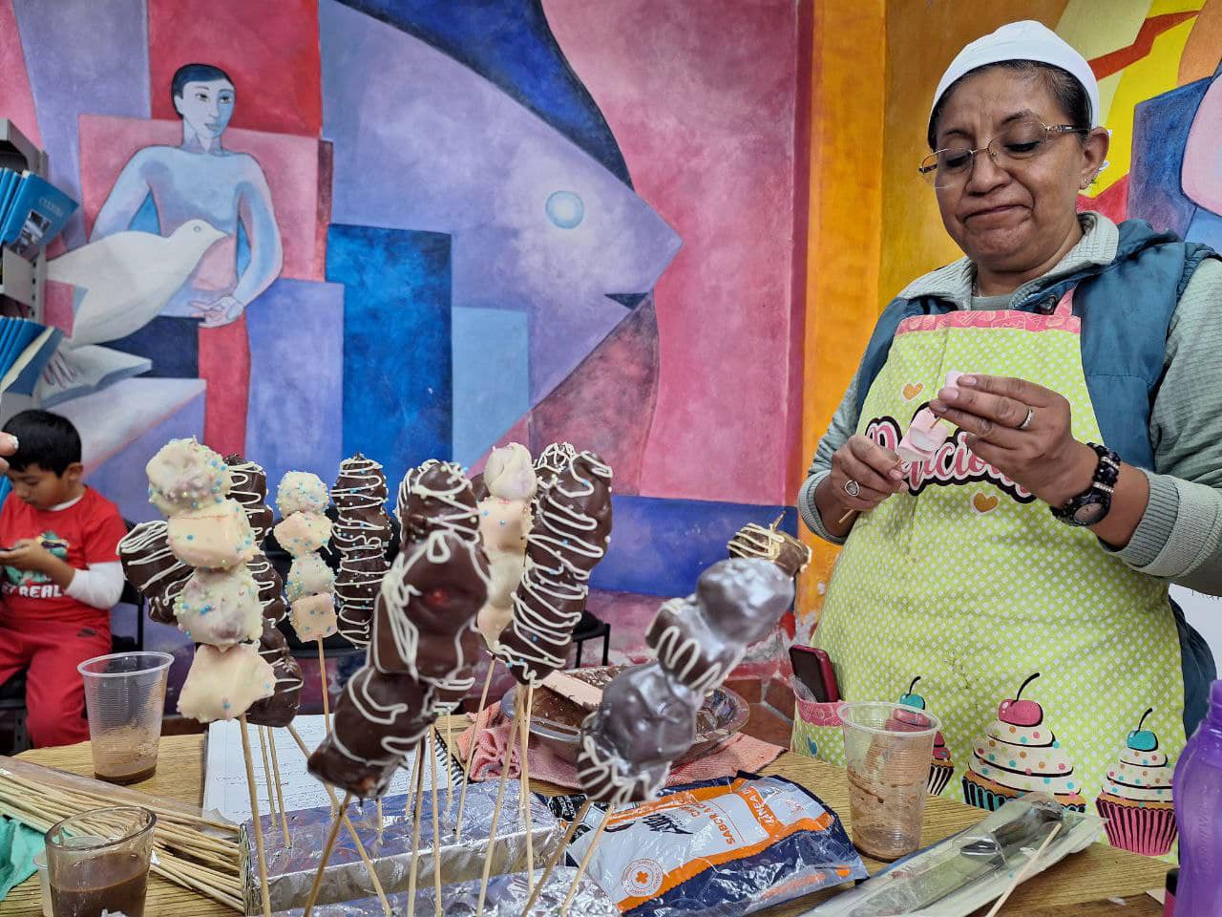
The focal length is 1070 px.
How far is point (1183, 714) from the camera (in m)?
0.972
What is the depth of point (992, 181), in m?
1.020
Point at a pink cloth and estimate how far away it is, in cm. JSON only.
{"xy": [566, 771], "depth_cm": 95.9}
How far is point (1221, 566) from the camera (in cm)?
94.1
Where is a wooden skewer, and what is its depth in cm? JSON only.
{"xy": [526, 780], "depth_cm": 71.3}
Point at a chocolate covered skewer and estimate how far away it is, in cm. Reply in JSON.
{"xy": [676, 680], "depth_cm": 59.3}
